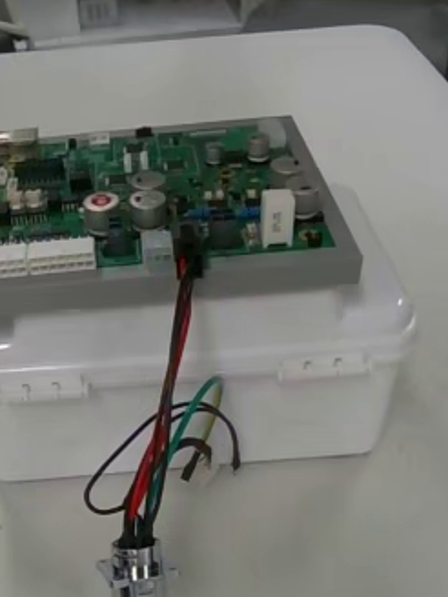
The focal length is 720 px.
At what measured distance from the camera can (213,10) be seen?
265.6cm

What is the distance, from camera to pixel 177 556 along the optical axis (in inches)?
14.71

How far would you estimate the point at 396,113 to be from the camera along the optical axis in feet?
2.767

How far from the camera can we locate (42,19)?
2519 millimetres

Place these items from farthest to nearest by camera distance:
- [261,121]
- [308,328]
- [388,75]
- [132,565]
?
[388,75] > [261,121] > [308,328] > [132,565]

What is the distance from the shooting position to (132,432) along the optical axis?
1.267 feet

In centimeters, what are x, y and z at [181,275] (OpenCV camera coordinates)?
(-2.0, -1.0, 32.7)

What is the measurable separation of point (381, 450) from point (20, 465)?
21.7 cm

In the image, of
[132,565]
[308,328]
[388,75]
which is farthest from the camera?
[388,75]

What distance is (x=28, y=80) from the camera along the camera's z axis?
947 mm

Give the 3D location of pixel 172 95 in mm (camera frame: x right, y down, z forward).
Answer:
(-64, -241, 895)

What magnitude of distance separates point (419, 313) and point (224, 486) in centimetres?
22.1

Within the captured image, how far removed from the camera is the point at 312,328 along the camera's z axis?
1.168ft

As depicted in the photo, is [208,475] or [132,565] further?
[208,475]

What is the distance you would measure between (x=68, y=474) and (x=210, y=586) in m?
0.108

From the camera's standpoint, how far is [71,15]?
2531 millimetres

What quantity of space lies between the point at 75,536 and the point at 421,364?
0.864 ft

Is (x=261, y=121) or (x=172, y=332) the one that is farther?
(x=261, y=121)

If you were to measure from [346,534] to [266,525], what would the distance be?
44 mm

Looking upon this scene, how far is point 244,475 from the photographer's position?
1.377 feet

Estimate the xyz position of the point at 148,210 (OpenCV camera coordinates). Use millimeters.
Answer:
(-37, -41, 350)

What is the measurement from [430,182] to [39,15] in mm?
2149

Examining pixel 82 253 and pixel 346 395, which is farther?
pixel 346 395
